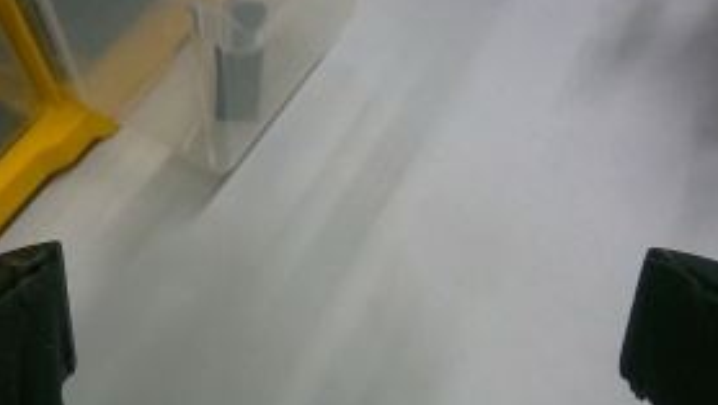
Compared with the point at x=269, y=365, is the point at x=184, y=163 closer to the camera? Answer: No
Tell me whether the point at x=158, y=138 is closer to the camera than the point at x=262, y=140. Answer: Yes
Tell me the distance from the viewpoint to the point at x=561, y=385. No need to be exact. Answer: ~21cm
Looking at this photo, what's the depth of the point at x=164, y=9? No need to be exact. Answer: ~15cm
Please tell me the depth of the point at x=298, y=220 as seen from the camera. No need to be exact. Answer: ~23cm
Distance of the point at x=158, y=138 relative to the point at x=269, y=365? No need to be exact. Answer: ~10cm
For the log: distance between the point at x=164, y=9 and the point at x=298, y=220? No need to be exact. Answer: ~10cm
